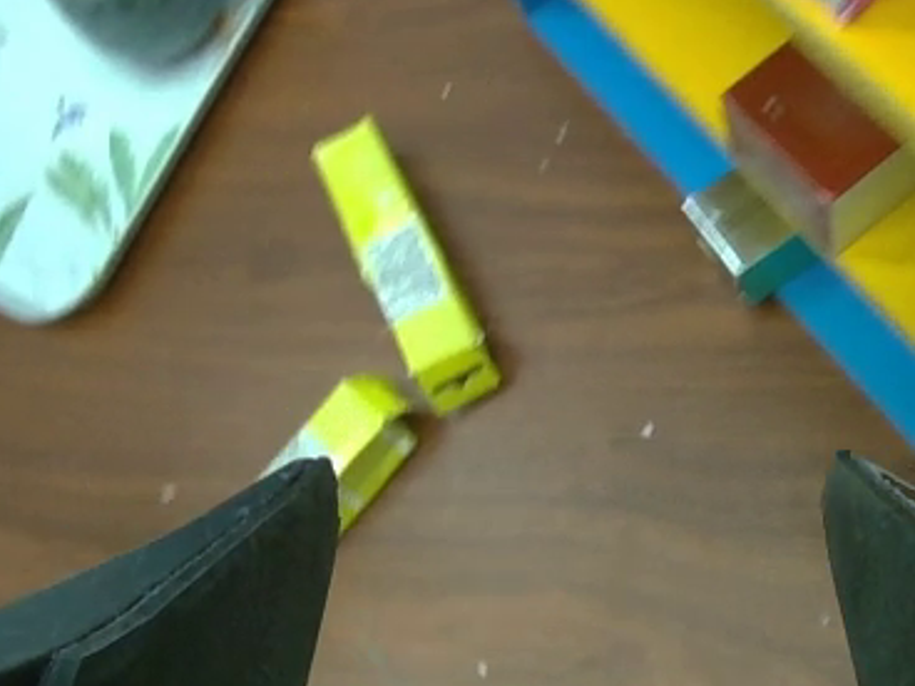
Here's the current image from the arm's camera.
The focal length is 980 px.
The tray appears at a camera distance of 26 in.
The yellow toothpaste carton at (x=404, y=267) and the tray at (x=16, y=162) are 13 in apart.
